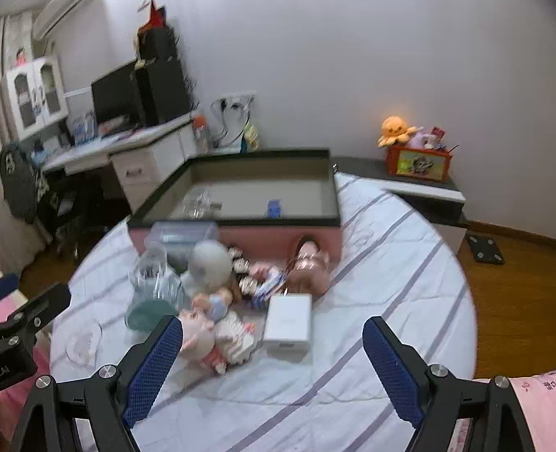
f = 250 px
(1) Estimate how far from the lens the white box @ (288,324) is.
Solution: Roughly 207 millimetres.
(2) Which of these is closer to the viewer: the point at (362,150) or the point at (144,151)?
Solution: The point at (144,151), I think.
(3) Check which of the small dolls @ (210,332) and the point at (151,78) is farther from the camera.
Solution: The point at (151,78) is the farther one.
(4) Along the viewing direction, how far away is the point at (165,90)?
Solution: 1142 millimetres, roughly.
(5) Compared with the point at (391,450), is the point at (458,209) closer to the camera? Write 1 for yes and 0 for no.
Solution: 0
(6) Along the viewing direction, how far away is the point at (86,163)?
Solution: Maybe 1162 millimetres.
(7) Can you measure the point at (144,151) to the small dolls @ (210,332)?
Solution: That's roughly 1139 millimetres.
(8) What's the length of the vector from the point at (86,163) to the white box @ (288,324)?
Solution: Roughly 1557 millimetres in a straight line.
